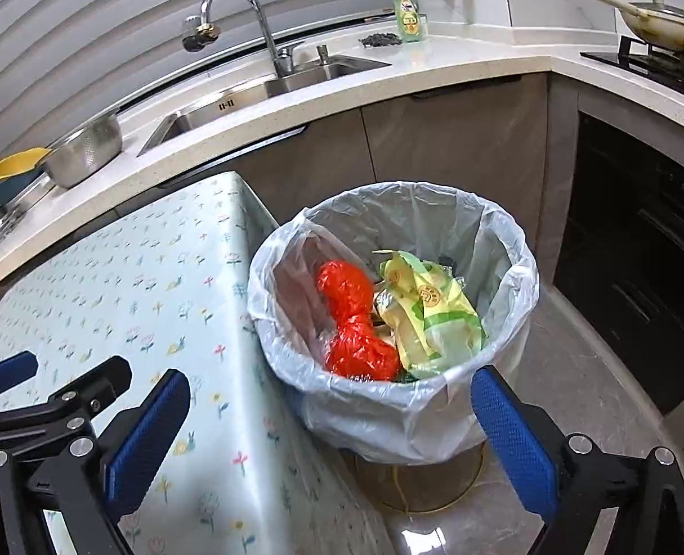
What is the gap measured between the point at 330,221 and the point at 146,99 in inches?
38.61

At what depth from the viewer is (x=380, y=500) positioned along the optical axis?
0.755 metres

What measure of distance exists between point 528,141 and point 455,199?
0.598 meters

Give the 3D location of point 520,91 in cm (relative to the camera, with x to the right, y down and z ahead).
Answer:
(41.9, -43.0, 65.3)

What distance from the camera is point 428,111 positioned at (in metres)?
0.634

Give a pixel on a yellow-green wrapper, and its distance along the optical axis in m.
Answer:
(433, 317), 0.273 m

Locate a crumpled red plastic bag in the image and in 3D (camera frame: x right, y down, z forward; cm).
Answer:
[354, 325], at (1.3, 5.0, 35.8)

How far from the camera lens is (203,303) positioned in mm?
315

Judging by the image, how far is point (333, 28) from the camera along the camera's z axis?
97.2 centimetres

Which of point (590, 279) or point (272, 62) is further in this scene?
point (272, 62)

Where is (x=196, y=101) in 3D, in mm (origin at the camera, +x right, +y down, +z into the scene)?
(-455, -558, 935)

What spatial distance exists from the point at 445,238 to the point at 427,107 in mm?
375

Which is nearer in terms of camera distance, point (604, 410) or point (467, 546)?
point (467, 546)

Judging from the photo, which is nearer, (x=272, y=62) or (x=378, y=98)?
(x=378, y=98)

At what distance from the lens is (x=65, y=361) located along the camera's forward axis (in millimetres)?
303

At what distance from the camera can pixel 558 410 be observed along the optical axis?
31.36 inches

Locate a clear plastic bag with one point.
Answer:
(394, 404)

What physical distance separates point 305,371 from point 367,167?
52.7cm

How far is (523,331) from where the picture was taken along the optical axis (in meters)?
0.242

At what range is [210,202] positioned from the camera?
48.0cm
